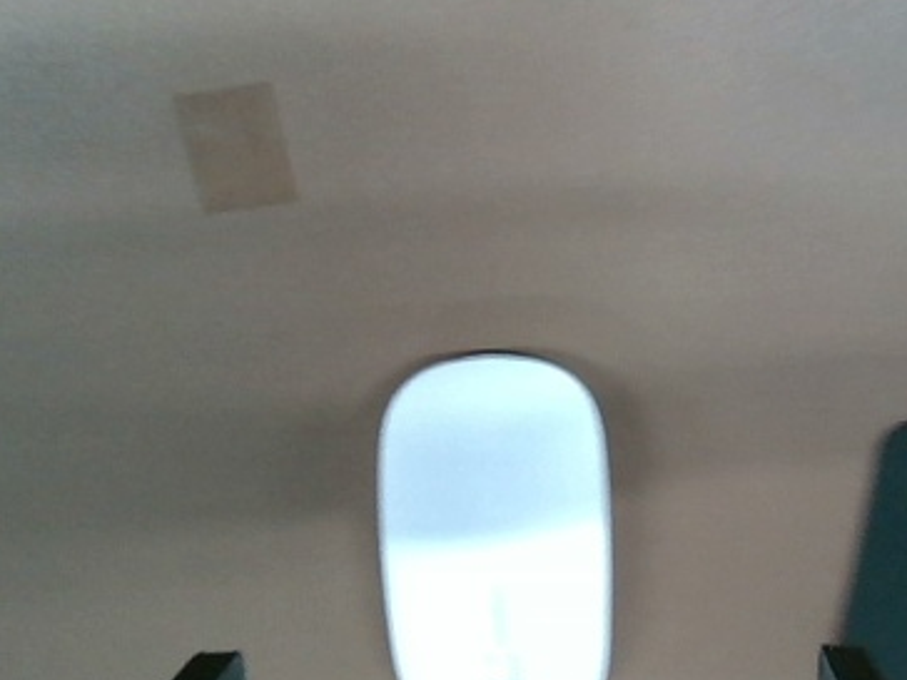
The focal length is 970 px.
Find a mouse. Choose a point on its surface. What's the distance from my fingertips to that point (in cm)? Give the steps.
Where the fingertips would meet: at (537, 667), depth ≈ 16.4 cm
Mouse: at (494, 534), depth ≈ 25.9 cm
Ahead = object depth − fingertip depth = 25.9 − 16.4 = 9.5 cm
Right of the fingertips ≈ -1.7 cm
Down from the fingertips ≈ 0.0 cm
Total distance = √(ahead² + right² + down²) = √(9.5² + (-1.7)² + 0.0²) = 9.7 cm
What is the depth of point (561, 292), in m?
0.253
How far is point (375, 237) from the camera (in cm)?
24.5
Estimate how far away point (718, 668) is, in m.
0.290
